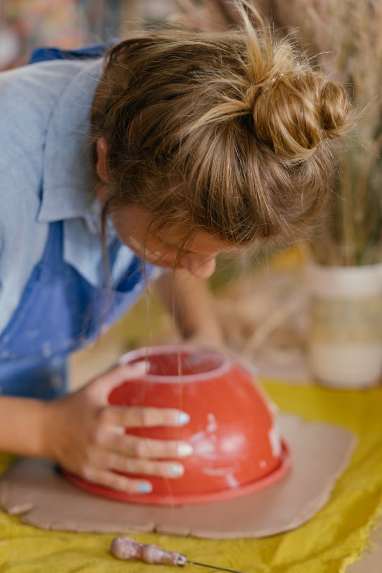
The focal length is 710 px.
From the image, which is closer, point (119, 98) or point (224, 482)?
point (119, 98)

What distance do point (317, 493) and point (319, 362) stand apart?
1.18 feet

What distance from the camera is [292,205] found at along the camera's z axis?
2.23ft

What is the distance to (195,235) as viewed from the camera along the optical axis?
0.68 meters

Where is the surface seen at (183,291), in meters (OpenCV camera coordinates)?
(-0.01, 0.01, 1.12)

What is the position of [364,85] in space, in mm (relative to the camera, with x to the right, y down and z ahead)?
(242, -281, 992)

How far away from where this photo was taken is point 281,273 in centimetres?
190

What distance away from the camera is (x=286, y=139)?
60cm

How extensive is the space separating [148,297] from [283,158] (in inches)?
8.7

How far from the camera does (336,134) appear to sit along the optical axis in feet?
2.18

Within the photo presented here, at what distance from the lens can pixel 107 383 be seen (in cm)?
84

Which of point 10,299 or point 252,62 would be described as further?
point 10,299

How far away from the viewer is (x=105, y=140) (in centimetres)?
72

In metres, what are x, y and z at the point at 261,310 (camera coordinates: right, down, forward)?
(0.14, 0.05, 1.45)

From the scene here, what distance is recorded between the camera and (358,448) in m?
0.96

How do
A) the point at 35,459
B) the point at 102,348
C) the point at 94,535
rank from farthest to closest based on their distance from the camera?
the point at 102,348 → the point at 35,459 → the point at 94,535

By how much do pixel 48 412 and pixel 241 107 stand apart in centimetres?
43

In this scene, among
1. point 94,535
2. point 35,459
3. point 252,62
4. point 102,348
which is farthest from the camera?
point 102,348

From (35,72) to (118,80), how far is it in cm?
15

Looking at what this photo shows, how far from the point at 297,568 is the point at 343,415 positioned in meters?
0.40

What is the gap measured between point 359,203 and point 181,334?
36 centimetres

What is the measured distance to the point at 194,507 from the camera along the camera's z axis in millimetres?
818
